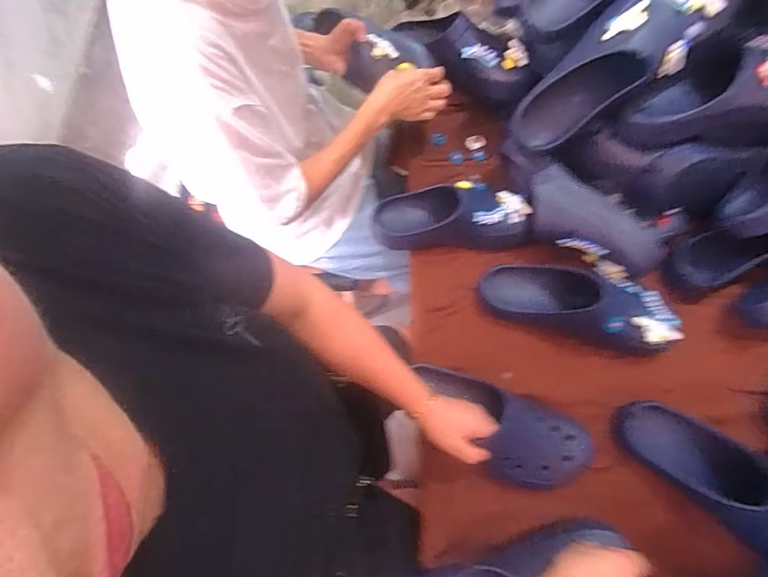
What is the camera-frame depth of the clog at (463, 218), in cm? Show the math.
Edge pixels: (374, 217), (532, 215)
True span across the line of sight ≈ 26.3 cm
Apparent span = sqrt((532 - 374)^2 + (217 - 215)^2) = 158 px
Focal length ≈ 410 px
Distance from the camera = focal length * true span / apparent span = 410 * 26.3 / 158 = 68.2 cm
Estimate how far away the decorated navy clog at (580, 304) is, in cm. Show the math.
Edge pixels: (481, 277), (684, 334)
True span across the line of sight ≈ 32.3 cm
Apparent span = sqrt((684 - 481)^2 + (334 - 277)^2) = 211 px
Distance from the camera = focal length * true span / apparent span = 410 * 32.3 / 211 = 62.8 cm
